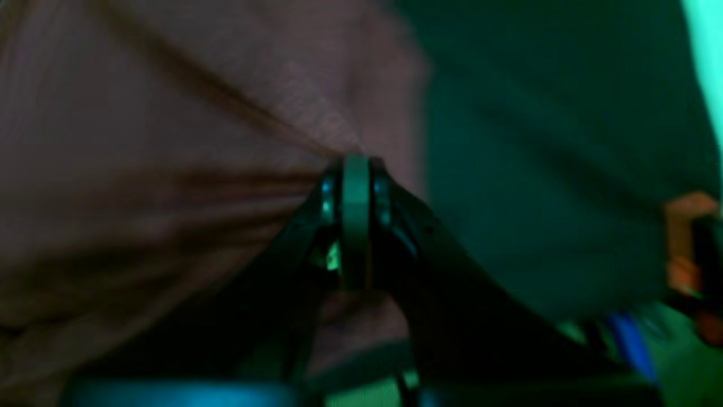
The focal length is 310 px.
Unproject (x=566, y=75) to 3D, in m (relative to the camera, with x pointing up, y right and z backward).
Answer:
(0.070, 0.111, -0.167)

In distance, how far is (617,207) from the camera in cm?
17.9

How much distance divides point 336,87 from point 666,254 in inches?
8.67

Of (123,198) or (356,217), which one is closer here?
(356,217)

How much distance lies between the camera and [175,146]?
149 mm

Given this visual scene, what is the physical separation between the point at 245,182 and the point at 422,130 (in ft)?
0.31

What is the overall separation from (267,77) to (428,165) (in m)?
0.09

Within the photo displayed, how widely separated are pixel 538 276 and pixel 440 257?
0.467ft

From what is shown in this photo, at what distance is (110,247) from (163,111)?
0.07 m

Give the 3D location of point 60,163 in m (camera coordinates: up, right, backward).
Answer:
(0.019, -0.143, -0.145)

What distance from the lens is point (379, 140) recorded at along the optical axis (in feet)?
0.54

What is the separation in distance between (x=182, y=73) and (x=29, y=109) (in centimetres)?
7.1

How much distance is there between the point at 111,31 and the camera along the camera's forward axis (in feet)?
0.47

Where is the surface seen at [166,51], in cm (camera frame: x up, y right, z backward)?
(7.2, -9.3, -14.6)

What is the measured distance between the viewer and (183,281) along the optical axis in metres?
0.15

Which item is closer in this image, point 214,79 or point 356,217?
point 356,217

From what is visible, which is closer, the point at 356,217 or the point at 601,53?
the point at 356,217

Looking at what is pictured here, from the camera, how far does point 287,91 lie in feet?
0.50

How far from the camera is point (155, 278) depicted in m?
0.15

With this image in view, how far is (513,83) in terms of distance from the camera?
16.4 cm

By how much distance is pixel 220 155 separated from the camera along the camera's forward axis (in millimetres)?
146
